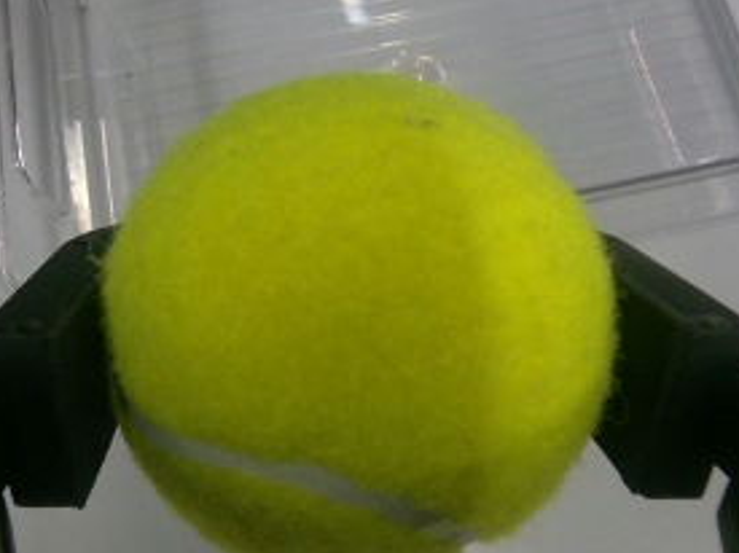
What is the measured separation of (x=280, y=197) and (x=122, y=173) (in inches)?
6.86

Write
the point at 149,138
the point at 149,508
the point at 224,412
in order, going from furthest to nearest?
the point at 149,138 > the point at 149,508 > the point at 224,412

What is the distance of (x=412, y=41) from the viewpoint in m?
0.240

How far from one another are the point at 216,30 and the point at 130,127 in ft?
0.177

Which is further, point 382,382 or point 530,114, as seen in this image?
point 530,114

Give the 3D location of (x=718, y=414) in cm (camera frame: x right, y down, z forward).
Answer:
(4.4, 1.8, 8.0)

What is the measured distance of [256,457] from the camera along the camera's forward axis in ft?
0.203

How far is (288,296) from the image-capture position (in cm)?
6.3

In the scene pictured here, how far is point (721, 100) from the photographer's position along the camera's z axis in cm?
24.1

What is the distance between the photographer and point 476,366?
0.065 meters

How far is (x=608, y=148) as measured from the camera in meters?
0.235

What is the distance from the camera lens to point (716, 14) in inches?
9.85

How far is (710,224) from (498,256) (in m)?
0.193

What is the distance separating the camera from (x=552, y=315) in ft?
0.228

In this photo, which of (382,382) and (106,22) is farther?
(106,22)

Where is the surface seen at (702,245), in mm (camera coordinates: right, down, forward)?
(117, -11, 224)

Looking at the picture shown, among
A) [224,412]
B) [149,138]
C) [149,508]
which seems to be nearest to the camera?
[224,412]

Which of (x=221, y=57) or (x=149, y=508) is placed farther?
(x=221, y=57)

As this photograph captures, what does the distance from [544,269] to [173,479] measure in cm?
5.0

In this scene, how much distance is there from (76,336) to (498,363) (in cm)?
5.2

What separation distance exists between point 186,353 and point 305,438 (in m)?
0.016

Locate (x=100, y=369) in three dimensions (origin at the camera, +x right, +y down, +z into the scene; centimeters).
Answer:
(-3.8, 1.3, 7.8)

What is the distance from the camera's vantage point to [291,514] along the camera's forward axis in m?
0.064
